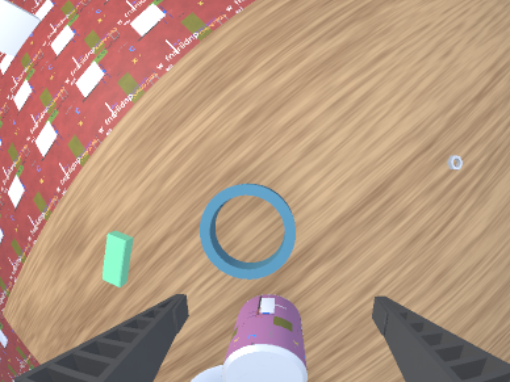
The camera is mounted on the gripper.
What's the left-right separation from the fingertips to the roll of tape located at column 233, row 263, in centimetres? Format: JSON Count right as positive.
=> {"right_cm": -5}
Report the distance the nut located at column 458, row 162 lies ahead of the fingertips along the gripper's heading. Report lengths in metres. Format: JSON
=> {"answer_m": 0.16}
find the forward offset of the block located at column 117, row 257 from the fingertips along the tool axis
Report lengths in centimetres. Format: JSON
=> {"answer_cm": 14}
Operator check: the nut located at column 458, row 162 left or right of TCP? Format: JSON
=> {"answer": "right"}
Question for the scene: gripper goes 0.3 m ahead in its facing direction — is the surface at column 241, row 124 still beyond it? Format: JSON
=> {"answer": false}
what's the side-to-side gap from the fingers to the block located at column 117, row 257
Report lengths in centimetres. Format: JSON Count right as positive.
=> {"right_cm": -19}
